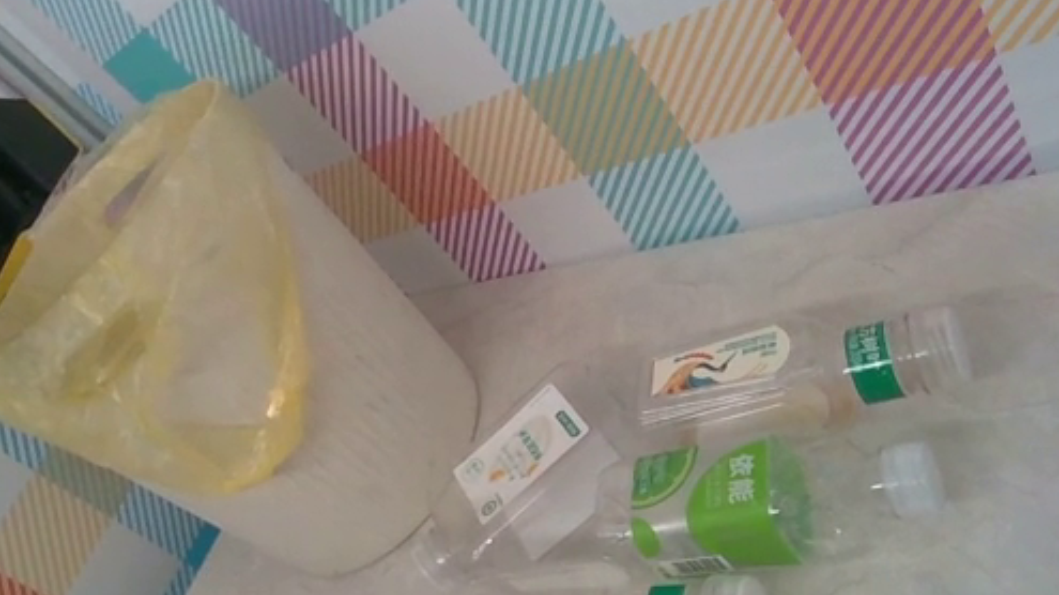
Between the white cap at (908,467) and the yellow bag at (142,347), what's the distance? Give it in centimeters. approx. 38.4 centimeters
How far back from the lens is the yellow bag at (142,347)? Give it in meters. approx. 0.461 meters
